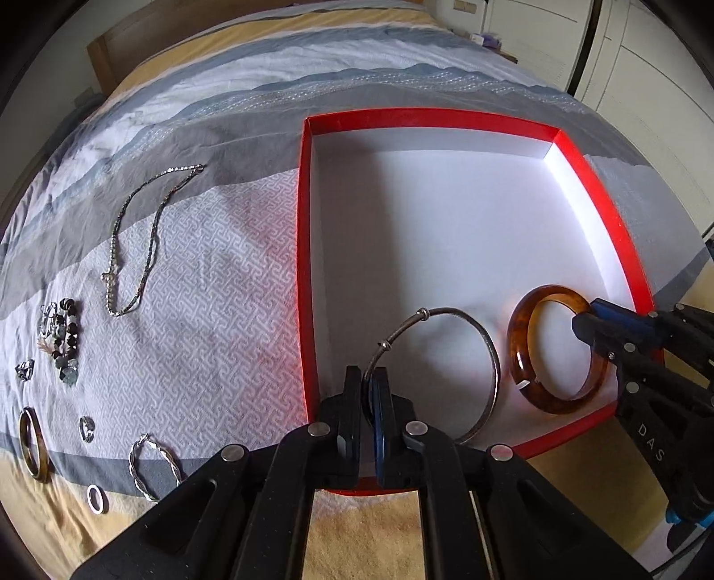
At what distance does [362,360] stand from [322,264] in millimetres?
55

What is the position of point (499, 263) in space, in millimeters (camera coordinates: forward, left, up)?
(150, -82, 24)

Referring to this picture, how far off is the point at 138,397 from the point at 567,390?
0.798 feet

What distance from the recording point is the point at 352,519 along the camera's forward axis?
9.4 centimetres

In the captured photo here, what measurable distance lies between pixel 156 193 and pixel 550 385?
1.068 ft

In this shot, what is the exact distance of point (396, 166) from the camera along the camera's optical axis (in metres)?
0.18

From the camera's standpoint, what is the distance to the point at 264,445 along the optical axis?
0.11 metres

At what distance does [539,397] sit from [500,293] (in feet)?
0.20

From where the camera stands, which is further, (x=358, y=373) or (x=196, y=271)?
(x=196, y=271)

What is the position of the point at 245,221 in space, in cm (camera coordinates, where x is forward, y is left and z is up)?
(16.2, 7.7, 5.4)

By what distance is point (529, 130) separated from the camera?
15.6 cm

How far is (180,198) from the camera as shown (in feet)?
0.57

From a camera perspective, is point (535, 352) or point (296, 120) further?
point (296, 120)

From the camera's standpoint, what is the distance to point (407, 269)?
0.15 m

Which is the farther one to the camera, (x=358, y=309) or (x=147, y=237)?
(x=147, y=237)

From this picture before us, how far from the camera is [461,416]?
0.389ft

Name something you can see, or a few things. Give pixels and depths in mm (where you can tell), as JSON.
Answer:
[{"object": "shallow box", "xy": [308, 267], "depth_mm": 121}, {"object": "chain necklace", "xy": [134, 250]}, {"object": "twisted silver hoop", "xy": [151, 468]}, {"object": "thin silver bangle", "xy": [489, 353]}, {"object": "dark bangle", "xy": [32, 441]}, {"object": "striped bed", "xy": [200, 276], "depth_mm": 145}]

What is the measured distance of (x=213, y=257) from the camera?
0.15m
